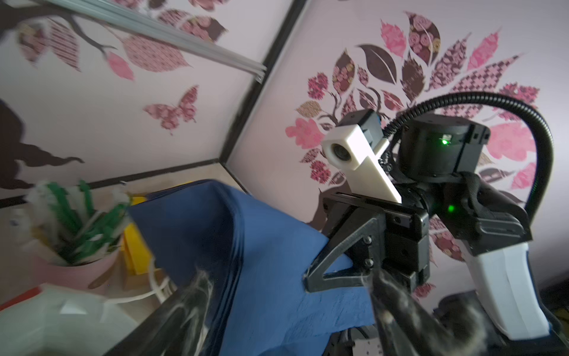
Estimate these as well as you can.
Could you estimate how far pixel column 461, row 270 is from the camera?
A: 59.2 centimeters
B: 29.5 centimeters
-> A
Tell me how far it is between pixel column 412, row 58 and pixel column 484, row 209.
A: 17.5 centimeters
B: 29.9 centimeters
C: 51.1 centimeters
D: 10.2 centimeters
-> C
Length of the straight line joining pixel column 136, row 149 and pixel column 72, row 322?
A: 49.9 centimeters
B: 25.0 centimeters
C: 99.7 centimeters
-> A
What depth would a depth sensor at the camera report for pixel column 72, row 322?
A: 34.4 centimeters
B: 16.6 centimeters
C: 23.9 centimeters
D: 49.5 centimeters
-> C
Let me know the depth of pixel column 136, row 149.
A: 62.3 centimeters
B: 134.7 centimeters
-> A
